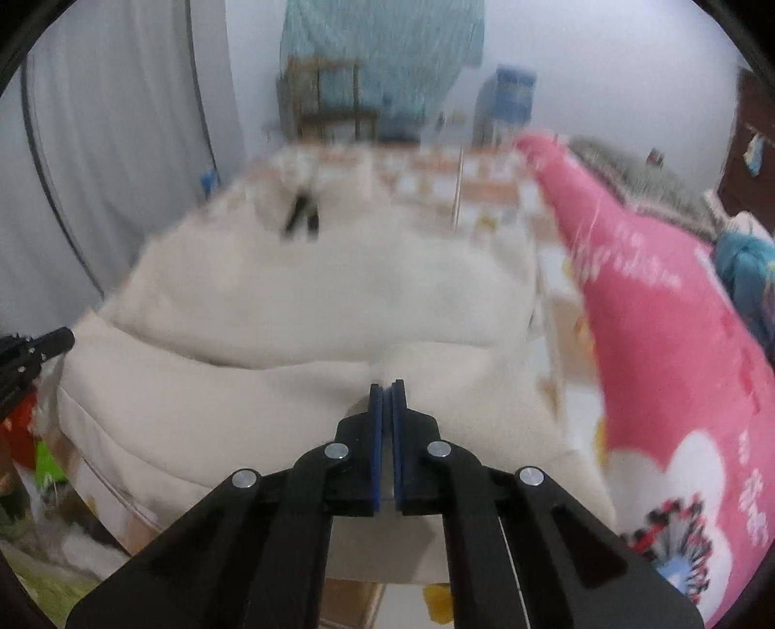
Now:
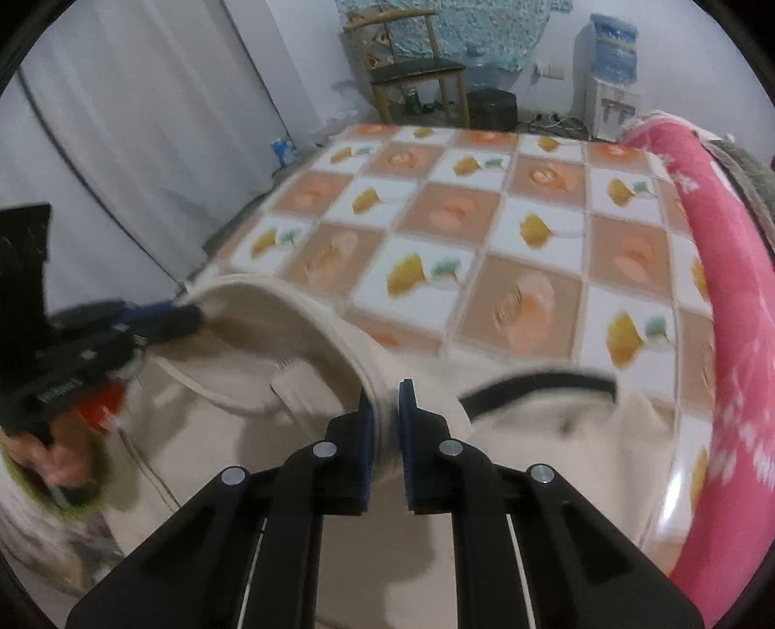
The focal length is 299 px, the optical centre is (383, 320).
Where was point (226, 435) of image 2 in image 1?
[221, 278]
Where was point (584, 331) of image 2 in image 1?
[458, 220]
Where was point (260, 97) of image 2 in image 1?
[199, 130]
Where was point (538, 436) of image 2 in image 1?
[438, 242]
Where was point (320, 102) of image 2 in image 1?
[250, 141]
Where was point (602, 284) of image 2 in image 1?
[468, 204]
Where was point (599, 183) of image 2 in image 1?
[469, 165]
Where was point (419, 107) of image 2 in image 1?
hidden
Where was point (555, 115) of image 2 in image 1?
hidden
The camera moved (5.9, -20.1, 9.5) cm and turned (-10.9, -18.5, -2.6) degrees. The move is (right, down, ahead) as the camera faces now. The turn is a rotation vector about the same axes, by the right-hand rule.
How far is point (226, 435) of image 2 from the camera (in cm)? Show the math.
In image 1: (221, 278)
Lens distortion: too large to triangulate
Depth ≈ 20.9 cm
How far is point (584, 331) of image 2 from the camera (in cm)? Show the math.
In image 1: (458, 220)
Lens distortion: too large to triangulate
Depth ≈ 19.9 cm
